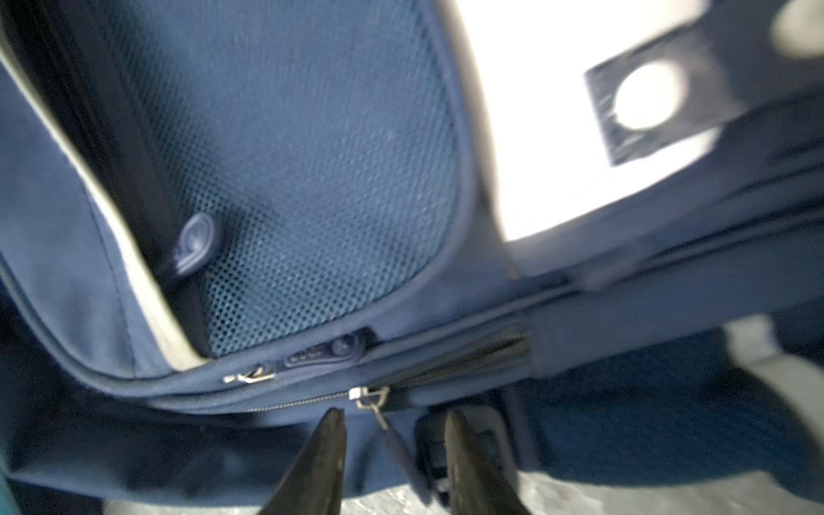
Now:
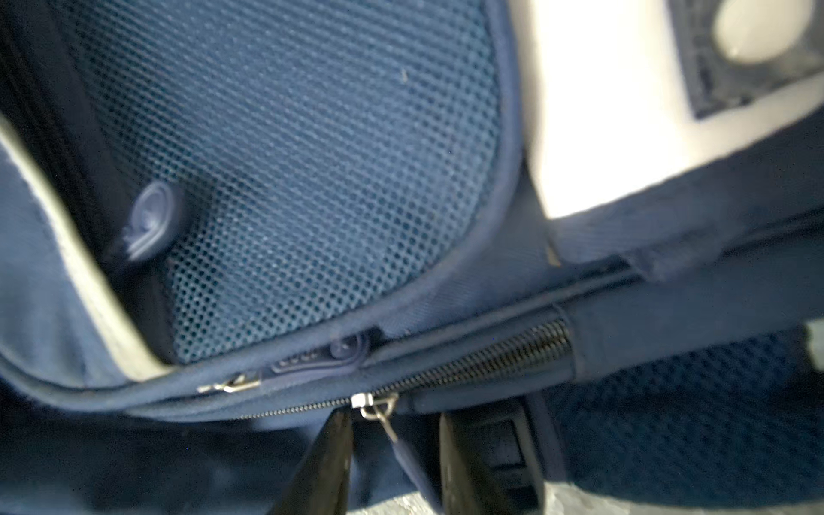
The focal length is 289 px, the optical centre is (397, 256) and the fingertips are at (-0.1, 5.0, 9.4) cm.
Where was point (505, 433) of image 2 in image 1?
[482, 426]
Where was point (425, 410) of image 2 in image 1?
[412, 400]
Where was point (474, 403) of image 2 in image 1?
[452, 394]
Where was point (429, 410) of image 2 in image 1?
[415, 401]
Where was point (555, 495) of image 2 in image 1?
[536, 488]
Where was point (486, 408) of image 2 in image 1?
[463, 400]
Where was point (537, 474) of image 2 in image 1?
[509, 462]
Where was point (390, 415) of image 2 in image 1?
[382, 407]
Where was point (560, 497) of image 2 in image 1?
[540, 490]
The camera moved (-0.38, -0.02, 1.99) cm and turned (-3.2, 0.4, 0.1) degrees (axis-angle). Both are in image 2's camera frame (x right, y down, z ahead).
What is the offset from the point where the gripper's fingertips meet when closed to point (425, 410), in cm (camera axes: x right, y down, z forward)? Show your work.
Match in image 1: (412, 400)
Lens distortion: small
Without the rotation = (412, 400) rotated by (3.2, -0.4, -0.1) degrees = (410, 380)
Disparity in y = 380 - 410 = -30 px
Pixels from centre = 380 - 256 = 124 px
Depth = (focal length × move down - pixels from centre × move ahead) / disparity = (289 × (-0.02) - 124 × 1.99) / (-30) = (-5.78 - 246.76) / (-30) = -252.54 / (-30) = 8.4 cm
Right of the camera ≈ 0.8 cm
Down from the camera ≈ 4.2 cm
Offset = (right, down, depth) - fingertips = (0.8, 4.2, 8.4) - (-0.1, 5.0, 9.4) = (0.9, -0.8, -1.0) cm
Is that point where the fingertips would close? maybe
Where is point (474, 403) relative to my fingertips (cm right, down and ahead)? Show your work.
Match in image 1: (452, 394)
Lens distortion: small
Without the rotation = (452, 394) rotated by (3.2, -0.4, -0.1) degrees = (449, 374)
Disparity in y = 374 - 403 = -29 px
Pixels from centre = 374 - 256 = 118 px
Depth = (focal length × move down - pixels from centre × move ahead) / disparity = (289 × (-0.02) - 118 × 1.99) / (-29) = (-5.78 - 234.82) / (-29) = -240.6 / (-29) = 8.3 cm
Right of the camera ≈ 2.2 cm
Down from the camera ≈ 4.0 cm
Offset = (right, down, depth) - fingertips = (2.2, 4.0, 8.3) - (-0.1, 5.0, 9.4) = (2.3, -1.0, -1.1) cm
Is that point where the fingertips would close? maybe
